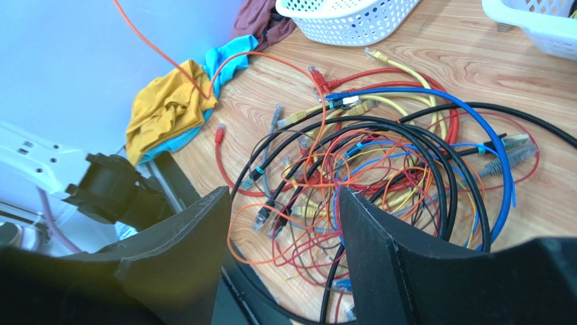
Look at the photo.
farther from camera: point column 143, row 278 than point column 533, row 67? Reply YES or NO. Answer: NO
Give me the range from the camera to point column 18, row 263. Answer: 0.036 meters
Would you say point column 456, row 200 is behind point column 415, row 131, depth-wise, from the camera's view? Reply YES or NO. Answer: NO
What's the range from the camera to point column 51, row 16? Answer: 0.542 meters
What depth would a depth sensor at the camera report for point column 237, row 26? Answer: 0.697 meters
How far do you reckon point column 51, row 16 is from point column 533, row 67? Answer: 0.769 meters
